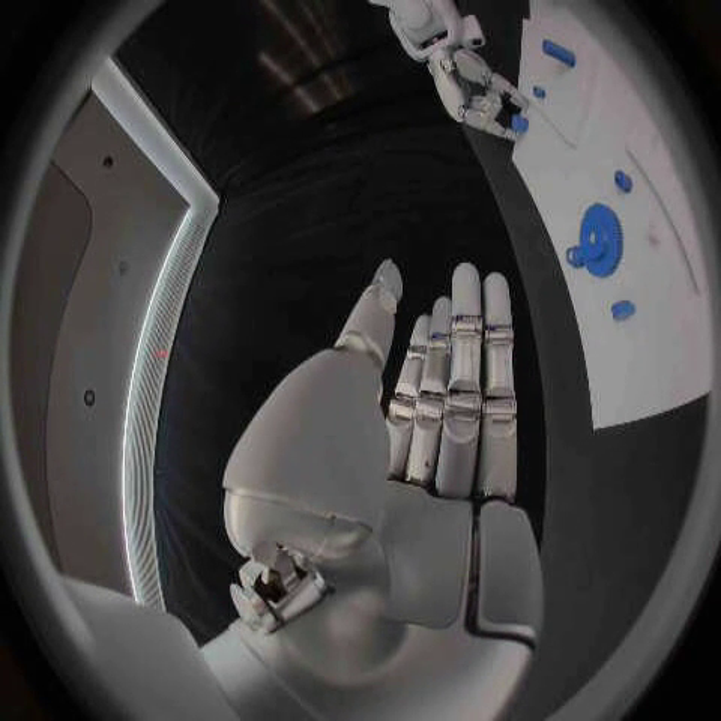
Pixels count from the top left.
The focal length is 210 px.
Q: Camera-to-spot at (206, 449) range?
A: approximately 67.6 cm
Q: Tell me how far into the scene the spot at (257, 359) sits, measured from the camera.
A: approximately 68.6 cm
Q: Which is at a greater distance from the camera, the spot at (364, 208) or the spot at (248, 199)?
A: the spot at (248, 199)
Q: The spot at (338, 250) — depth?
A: approximately 69.3 cm
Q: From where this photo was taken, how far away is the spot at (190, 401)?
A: approximately 77.5 cm
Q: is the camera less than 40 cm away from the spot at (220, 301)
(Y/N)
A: N
